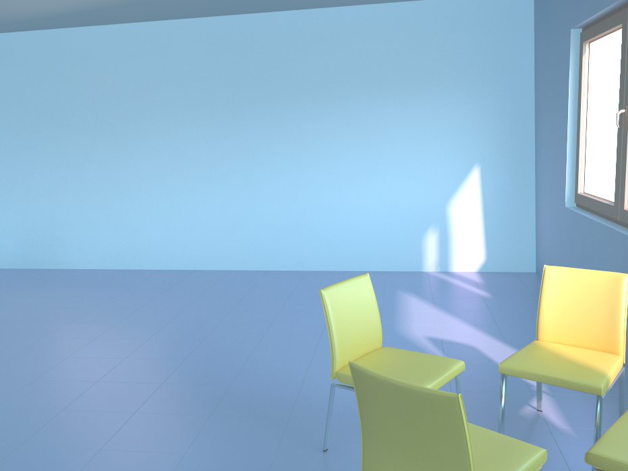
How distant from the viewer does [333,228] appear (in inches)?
227

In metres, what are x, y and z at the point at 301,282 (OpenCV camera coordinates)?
(-0.11, 0.43, 5.44)

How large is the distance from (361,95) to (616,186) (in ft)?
8.78

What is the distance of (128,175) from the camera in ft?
20.0

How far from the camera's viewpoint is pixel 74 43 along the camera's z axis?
604 centimetres

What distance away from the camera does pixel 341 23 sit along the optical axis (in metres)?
5.64

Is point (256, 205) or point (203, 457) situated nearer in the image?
point (203, 457)

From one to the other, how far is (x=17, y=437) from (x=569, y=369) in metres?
2.42

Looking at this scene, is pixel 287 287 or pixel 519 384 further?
pixel 287 287

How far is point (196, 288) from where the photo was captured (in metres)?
5.36

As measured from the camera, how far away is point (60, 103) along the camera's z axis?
6103 millimetres

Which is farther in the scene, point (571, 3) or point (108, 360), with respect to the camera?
point (571, 3)

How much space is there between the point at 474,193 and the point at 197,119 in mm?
2756

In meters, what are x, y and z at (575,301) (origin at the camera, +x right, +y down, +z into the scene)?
(1.12, 0.28, 2.59)

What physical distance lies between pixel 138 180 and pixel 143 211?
32 cm

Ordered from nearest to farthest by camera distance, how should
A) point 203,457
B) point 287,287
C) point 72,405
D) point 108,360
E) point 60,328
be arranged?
1. point 203,457
2. point 72,405
3. point 108,360
4. point 60,328
5. point 287,287

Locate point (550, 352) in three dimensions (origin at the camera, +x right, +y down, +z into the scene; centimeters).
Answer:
(99, 49, 252)

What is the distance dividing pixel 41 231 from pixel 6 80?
63.7 inches

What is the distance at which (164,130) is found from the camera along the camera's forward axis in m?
5.93

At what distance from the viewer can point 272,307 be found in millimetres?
4678

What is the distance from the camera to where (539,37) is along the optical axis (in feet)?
17.1

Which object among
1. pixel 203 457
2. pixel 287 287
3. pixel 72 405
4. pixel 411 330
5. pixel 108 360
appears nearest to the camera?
pixel 203 457

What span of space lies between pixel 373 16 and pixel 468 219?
6.86ft
